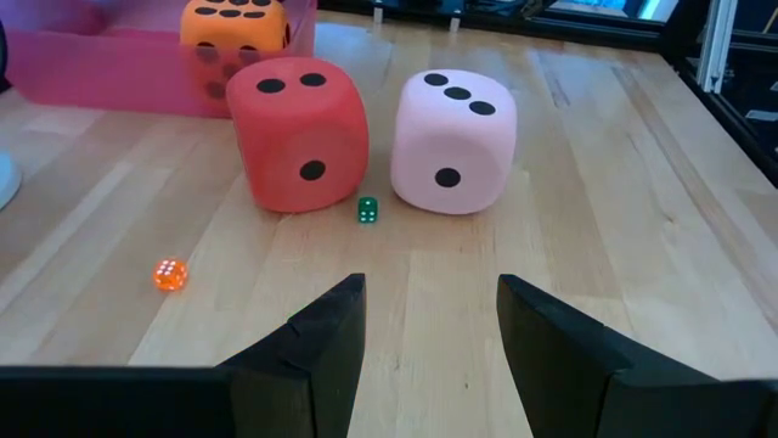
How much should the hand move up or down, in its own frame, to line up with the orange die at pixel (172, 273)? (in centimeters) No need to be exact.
The gripper should go 5 centimeters down.

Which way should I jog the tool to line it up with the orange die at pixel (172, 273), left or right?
I'm going with left.

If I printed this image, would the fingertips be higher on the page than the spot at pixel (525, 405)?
Yes.

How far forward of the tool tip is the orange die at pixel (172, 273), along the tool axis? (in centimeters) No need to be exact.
11 centimeters or so.

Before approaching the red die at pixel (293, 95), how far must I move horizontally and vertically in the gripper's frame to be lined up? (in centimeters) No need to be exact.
Go 7 centimeters to the left and 5 centimeters up.

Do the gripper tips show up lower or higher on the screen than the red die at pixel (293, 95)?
In the picture, the gripper tips appear lower than the red die at pixel (293, 95).

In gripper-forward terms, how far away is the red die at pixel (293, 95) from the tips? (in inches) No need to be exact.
About 6 inches, forward only.

